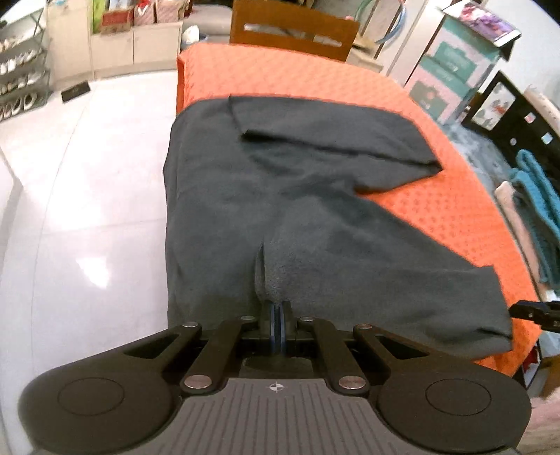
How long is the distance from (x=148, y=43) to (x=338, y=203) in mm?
2282

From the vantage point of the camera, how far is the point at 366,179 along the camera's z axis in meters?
0.307

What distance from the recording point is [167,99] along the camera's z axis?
153.0cm

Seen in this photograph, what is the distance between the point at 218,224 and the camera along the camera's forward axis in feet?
0.726

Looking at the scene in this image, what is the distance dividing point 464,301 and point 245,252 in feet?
0.813

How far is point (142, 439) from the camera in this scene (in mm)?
34

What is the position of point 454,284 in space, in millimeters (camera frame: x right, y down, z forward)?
(202, 50, 245)

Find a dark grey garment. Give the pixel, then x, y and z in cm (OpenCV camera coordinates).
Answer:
[280,193], at (0.3, -4.5, 25.1)

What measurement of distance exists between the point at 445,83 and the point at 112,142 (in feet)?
5.210

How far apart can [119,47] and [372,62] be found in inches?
100.88

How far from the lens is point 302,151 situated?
299 mm

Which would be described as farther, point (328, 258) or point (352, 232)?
point (352, 232)

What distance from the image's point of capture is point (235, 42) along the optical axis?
0.611 metres

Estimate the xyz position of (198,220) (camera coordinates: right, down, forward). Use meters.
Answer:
(-0.069, -0.017, 0.224)

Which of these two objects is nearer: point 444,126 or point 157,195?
point 444,126

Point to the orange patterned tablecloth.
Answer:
(315, 81)

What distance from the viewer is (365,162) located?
1.069 ft

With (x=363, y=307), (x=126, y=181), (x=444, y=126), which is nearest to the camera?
(x=363, y=307)

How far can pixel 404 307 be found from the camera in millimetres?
208
